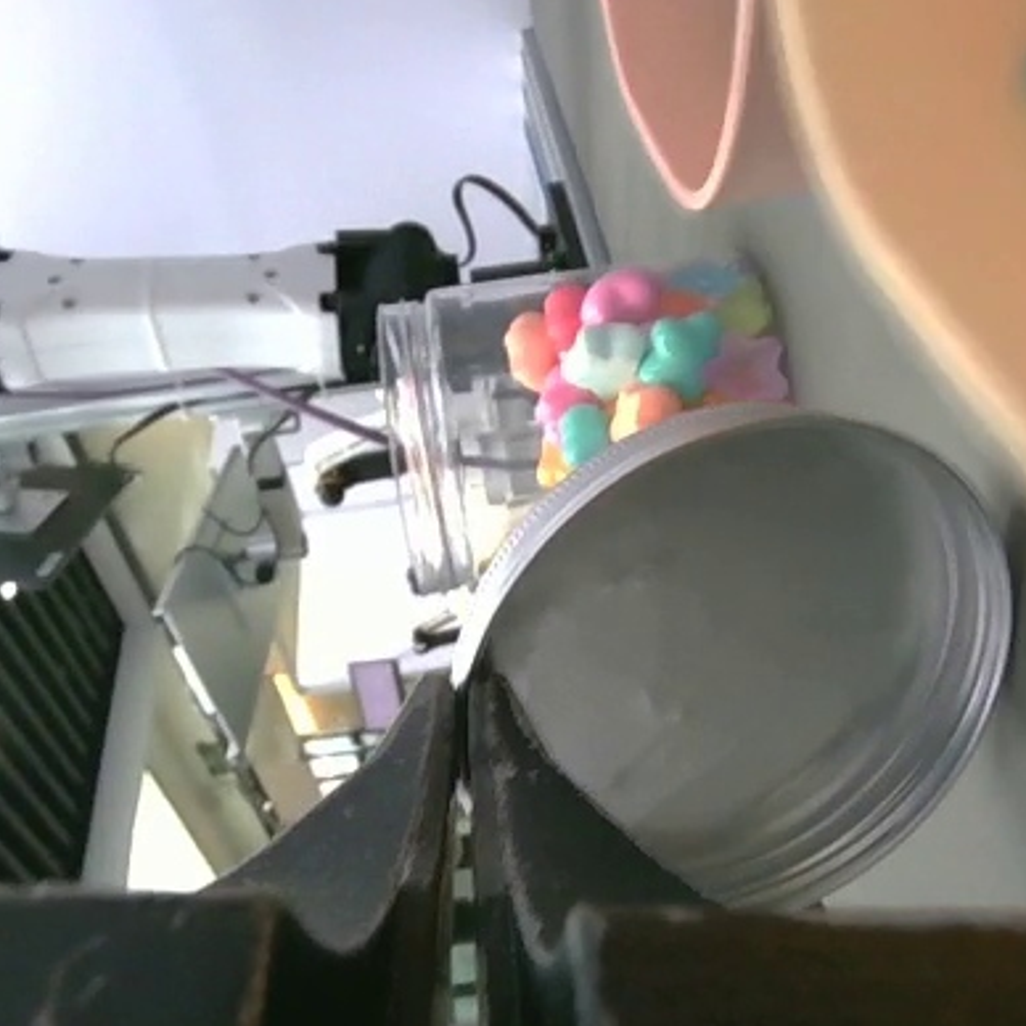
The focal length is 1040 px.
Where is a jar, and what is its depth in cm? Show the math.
Pixel: (472, 350)
Edge pixels: (394, 446), (787, 390)
Size in pixels = sqrt((787 - 394)^2 + (446 - 390)^2) = 397 px
Physical size: about 10.1 cm
Depth = focal length * physical size / size in pixels = 1040 * 10.1 / 397 = 26.5 cm
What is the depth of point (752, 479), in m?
0.152
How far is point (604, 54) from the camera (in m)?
0.441
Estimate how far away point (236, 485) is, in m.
1.135
